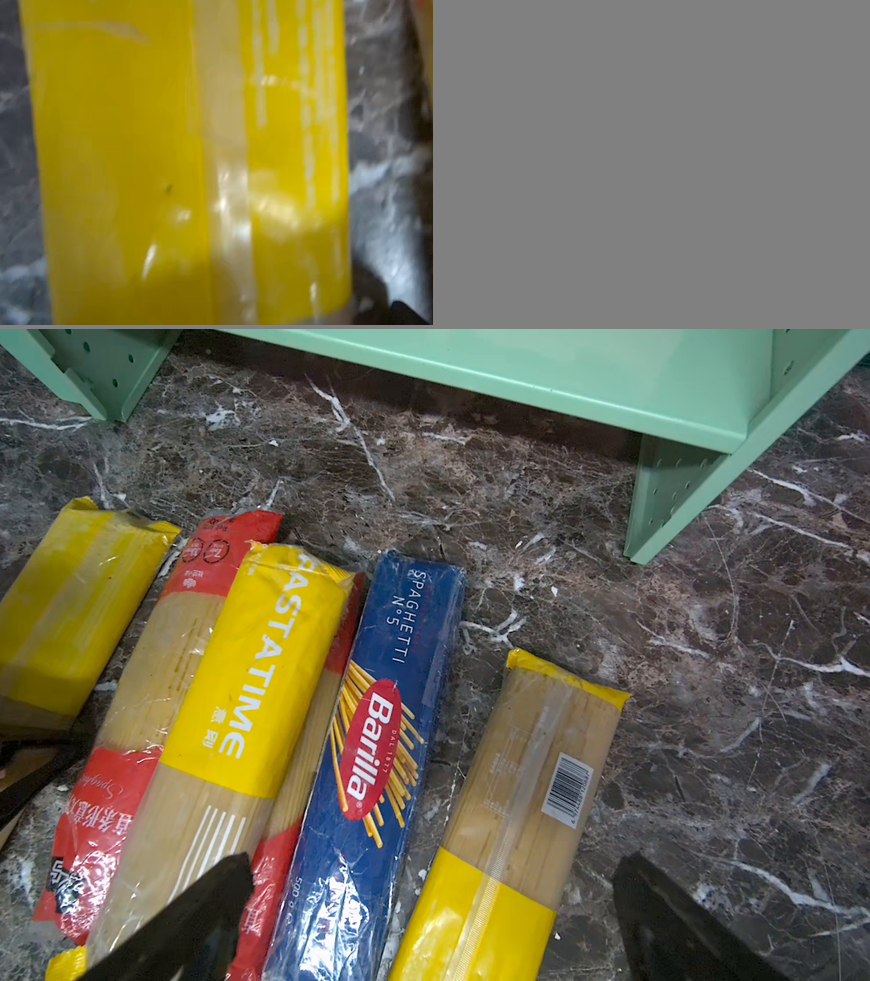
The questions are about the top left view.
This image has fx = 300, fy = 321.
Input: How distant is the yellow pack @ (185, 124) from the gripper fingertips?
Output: 2.6 in.
